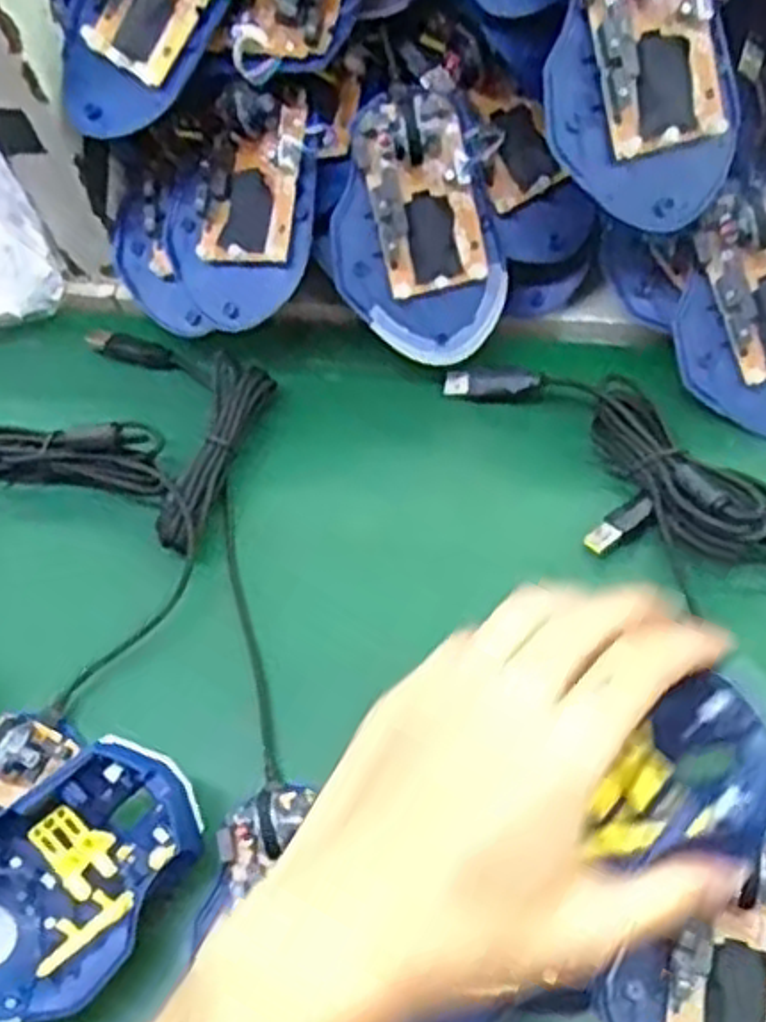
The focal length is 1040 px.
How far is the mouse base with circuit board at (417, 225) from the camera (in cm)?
46.7
